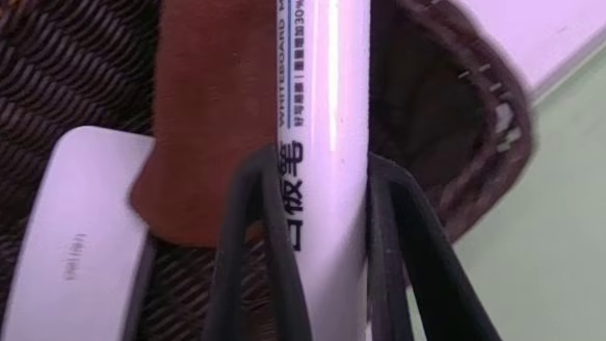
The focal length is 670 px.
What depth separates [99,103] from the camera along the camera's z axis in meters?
0.340

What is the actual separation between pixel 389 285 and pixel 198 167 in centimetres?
19.0

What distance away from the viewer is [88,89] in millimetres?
329

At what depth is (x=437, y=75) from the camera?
258 mm

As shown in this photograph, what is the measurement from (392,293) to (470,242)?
0.242 m

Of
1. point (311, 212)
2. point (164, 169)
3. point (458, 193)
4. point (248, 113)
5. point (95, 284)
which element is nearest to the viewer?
point (311, 212)

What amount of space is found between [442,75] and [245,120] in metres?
0.077

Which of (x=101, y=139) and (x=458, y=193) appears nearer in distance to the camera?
(x=458, y=193)

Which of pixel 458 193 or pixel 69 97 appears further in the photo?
pixel 69 97

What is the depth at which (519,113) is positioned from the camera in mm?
233

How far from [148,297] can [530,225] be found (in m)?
0.191

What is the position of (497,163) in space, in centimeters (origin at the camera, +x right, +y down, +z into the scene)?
(6.6, -0.2, 23.2)

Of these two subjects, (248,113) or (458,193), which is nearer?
(458,193)

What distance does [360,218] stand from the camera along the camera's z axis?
114mm

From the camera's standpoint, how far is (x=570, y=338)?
0.306 m

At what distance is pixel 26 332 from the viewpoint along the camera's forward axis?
30.9 cm

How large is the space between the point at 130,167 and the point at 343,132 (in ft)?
0.737

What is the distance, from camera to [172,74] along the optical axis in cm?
26.3

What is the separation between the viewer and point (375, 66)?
11.71 inches

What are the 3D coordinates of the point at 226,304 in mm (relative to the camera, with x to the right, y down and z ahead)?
(-10, 18, 90)

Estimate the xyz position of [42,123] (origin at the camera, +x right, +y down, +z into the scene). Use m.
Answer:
(-0.129, -0.023, 0.325)

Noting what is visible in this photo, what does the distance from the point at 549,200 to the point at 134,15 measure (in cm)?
21.4

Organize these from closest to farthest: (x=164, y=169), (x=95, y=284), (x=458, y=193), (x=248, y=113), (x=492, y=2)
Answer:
(x=458, y=193) < (x=248, y=113) < (x=164, y=169) < (x=95, y=284) < (x=492, y=2)
